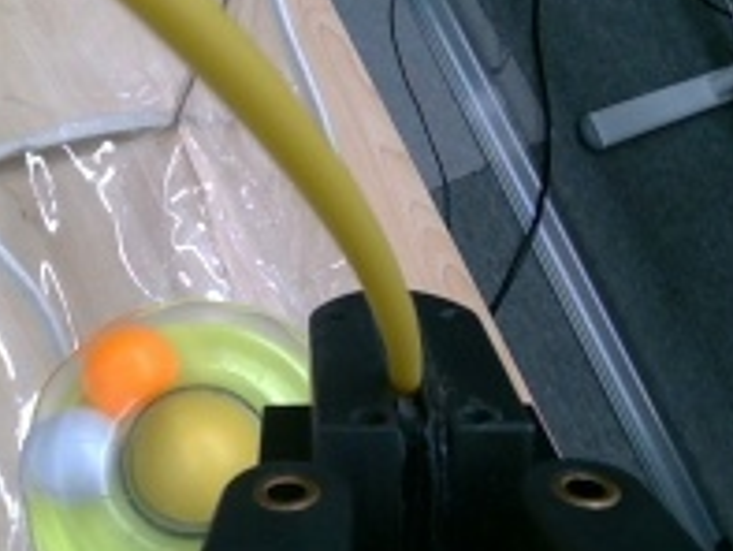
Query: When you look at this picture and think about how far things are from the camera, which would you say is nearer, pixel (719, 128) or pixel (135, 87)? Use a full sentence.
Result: Of pixel (135, 87) and pixel (719, 128), the one nearer the lens is pixel (135, 87).
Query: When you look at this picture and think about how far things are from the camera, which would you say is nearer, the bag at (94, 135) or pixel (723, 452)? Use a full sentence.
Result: Of pixel (723, 452) and the bag at (94, 135), the one nearer the lens is the bag at (94, 135).
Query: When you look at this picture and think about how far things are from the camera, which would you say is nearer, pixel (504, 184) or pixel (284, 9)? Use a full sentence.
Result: Of pixel (284, 9) and pixel (504, 184), the one nearer the lens is pixel (284, 9).
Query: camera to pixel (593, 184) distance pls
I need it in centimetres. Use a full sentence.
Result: From the lens, pixel (593, 184) is about 152 centimetres away.
